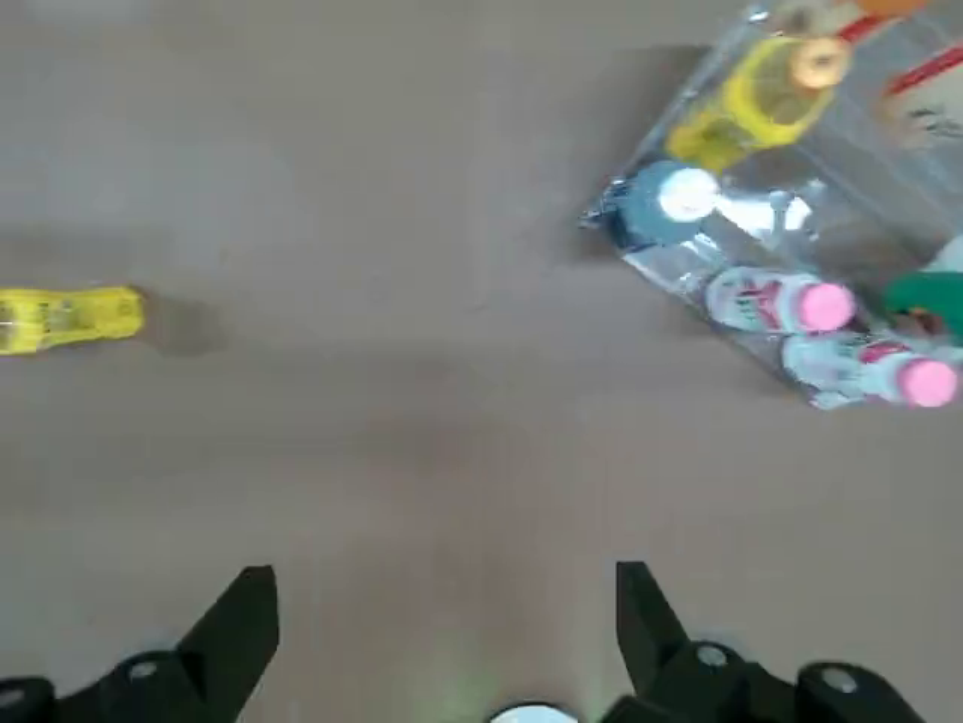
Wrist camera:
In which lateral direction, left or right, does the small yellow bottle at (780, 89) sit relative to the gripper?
right

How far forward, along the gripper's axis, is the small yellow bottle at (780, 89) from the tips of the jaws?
225 mm

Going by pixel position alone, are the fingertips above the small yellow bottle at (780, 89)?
no

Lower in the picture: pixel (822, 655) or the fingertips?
pixel (822, 655)

